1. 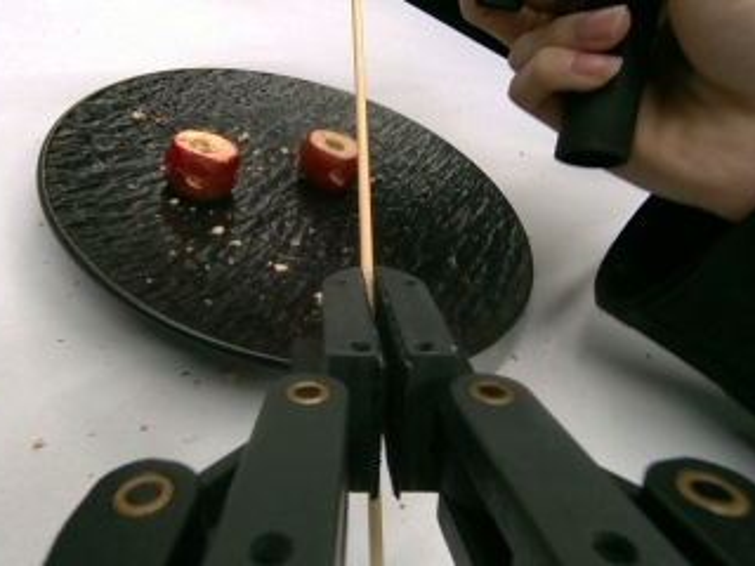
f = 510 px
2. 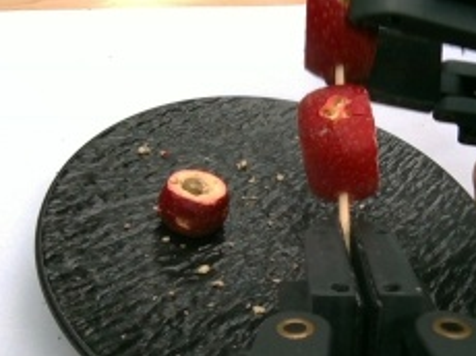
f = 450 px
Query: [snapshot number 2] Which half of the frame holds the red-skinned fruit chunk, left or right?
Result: right
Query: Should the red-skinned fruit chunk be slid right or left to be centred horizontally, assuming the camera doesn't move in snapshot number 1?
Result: right
